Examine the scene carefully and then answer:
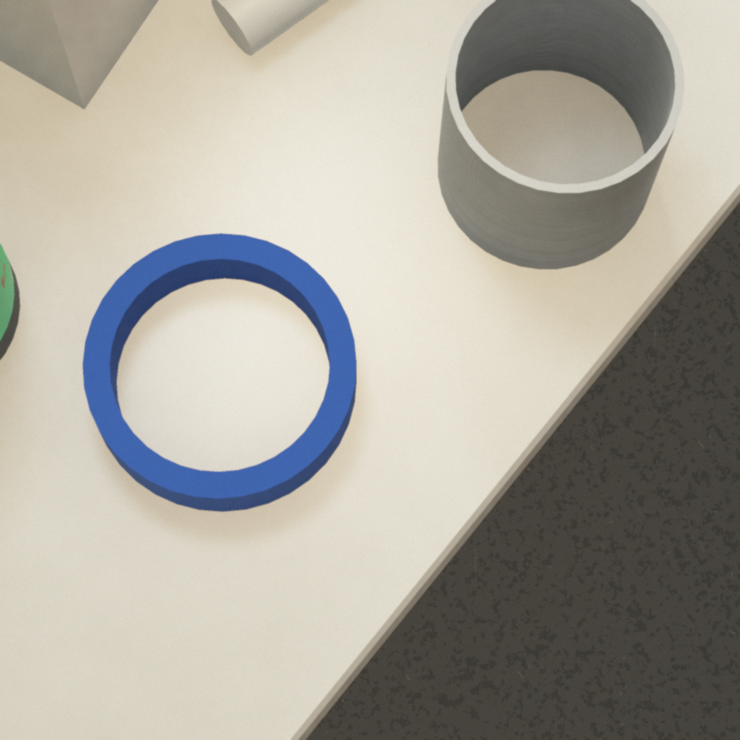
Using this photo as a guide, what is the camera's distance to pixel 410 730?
144.9cm

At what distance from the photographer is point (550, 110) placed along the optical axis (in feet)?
2.680

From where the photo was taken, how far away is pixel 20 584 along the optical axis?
776mm

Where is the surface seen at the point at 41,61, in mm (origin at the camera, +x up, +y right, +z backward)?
(110, -117, -796)

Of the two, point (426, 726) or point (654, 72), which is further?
point (426, 726)

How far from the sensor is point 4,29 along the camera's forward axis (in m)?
0.786

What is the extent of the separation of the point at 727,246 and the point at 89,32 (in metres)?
0.829

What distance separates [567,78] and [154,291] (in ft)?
0.563

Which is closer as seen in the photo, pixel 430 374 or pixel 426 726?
pixel 430 374

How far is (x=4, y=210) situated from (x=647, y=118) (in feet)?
0.768

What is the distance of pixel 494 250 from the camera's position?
80.1cm

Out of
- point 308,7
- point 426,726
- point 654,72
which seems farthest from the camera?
point 426,726

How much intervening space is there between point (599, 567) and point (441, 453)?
707 mm

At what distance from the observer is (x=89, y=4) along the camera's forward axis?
2.508 ft

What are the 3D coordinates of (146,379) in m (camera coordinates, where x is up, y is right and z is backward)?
(-0.004, -0.080, -0.795)

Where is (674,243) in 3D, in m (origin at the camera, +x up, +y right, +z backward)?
(0.046, 0.110, -0.809)

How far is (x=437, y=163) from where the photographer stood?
32.07 inches

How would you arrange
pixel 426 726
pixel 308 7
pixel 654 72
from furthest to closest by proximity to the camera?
pixel 426 726 > pixel 308 7 > pixel 654 72

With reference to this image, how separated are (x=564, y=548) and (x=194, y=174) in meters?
0.718

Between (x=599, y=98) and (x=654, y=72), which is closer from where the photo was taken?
(x=654, y=72)

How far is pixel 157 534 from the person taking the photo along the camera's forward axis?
781 millimetres

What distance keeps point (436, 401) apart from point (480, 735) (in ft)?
2.279

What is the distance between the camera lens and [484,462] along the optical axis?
78.8 centimetres
